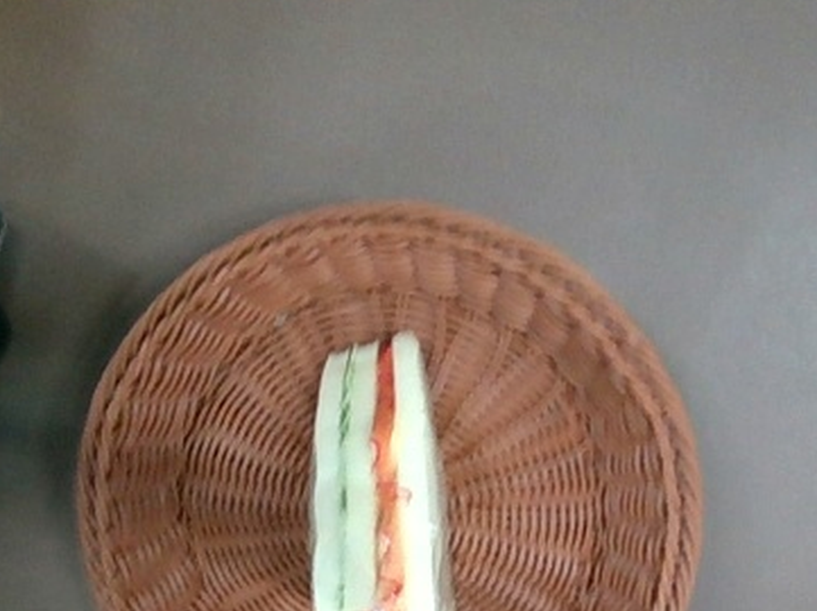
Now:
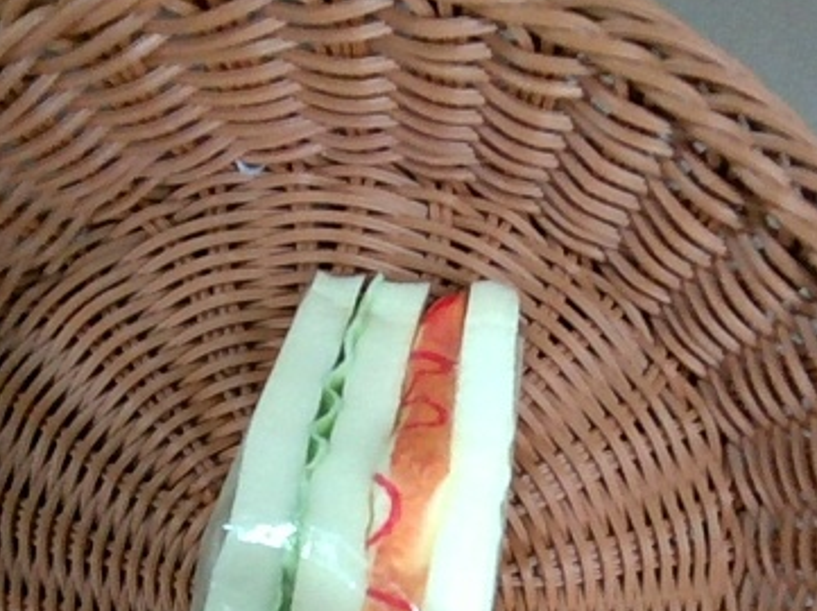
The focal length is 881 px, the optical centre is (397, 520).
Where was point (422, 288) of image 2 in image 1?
[372, 351]
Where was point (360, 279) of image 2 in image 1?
[347, 351]
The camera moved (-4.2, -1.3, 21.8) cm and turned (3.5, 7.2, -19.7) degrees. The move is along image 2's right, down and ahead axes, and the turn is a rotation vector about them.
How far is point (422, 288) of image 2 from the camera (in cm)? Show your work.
Match in image 1: (372, 351)
Lens distortion: small
Corrected for the turn = (372, 351) rotated by (-3.5, -7.2, 19.7) degrees = (313, 387)
Shift in x = 313 − 422 = -109 px
Pixels from centre = 313 − 397 = -84 px
Depth = (focal length × move right − pixels from centre × move ahead) ÷ shift = (881 × (-4.2) − (-84) × 21.8) ÷ (-109) = (-3700.2 − (-1831.2)) ÷ (-109) = -1869 ÷ (-109) = 17.1 cm
